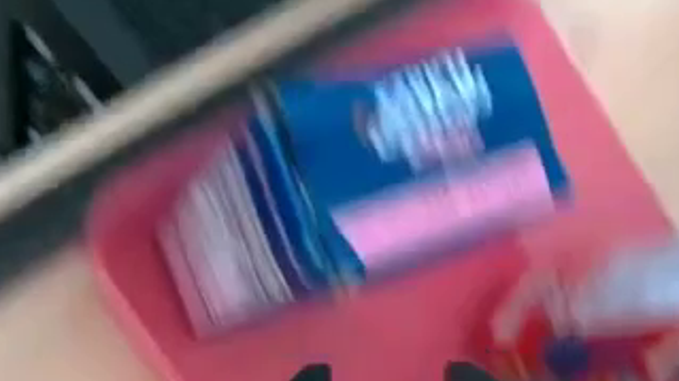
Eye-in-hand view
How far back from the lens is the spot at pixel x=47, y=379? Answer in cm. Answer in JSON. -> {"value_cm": 21.3}
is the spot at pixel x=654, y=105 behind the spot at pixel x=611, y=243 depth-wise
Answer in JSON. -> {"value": true}
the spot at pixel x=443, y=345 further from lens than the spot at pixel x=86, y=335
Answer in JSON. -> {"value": true}
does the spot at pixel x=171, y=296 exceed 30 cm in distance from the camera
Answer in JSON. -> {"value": false}
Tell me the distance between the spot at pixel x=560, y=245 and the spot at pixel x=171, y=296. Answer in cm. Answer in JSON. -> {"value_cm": 16.2}
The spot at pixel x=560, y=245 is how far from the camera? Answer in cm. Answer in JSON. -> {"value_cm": 29.2}
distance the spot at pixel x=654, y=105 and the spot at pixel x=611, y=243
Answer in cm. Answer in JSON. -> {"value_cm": 11.4}
